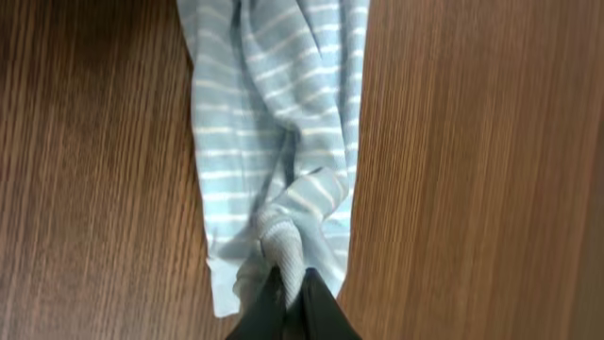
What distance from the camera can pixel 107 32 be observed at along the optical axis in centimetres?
12.6

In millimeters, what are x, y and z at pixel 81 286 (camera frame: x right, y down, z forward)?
(-93, 50, 129)

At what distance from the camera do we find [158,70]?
136 millimetres

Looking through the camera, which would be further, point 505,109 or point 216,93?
point 505,109

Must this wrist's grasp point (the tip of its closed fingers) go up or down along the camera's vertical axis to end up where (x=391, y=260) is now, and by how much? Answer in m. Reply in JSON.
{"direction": "down", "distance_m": 0.025}

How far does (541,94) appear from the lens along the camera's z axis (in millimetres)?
257

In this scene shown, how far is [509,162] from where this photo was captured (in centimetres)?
24.5

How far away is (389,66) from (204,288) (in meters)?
0.164

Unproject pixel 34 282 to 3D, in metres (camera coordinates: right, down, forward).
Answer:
(-0.107, 0.046, 0.122)

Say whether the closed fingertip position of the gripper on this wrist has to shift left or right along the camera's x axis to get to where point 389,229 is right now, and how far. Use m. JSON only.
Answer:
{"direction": "right", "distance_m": 0.058}

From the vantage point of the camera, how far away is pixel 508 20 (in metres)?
0.232

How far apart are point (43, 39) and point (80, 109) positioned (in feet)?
0.093

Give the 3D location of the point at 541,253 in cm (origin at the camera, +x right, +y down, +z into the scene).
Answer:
(21.9, 7.7, 27.4)

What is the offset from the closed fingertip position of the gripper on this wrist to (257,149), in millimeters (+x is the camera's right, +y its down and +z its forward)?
(-20, -44, 53)

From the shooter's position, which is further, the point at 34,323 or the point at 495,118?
the point at 495,118

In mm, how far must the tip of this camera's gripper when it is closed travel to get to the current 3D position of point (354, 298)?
112

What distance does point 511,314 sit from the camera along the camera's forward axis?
26.2cm

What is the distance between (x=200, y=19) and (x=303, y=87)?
0.055m

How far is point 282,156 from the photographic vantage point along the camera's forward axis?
5.96 inches

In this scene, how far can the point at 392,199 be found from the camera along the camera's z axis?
19.7 centimetres

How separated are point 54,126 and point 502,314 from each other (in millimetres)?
333

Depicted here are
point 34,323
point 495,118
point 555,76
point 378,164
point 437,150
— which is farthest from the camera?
point 555,76

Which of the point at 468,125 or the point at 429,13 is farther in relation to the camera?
the point at 468,125

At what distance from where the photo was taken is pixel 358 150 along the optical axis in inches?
7.18

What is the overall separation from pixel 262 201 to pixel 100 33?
99 millimetres

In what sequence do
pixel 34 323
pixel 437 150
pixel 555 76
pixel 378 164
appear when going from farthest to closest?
1. pixel 555 76
2. pixel 437 150
3. pixel 378 164
4. pixel 34 323

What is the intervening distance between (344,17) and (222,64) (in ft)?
0.223
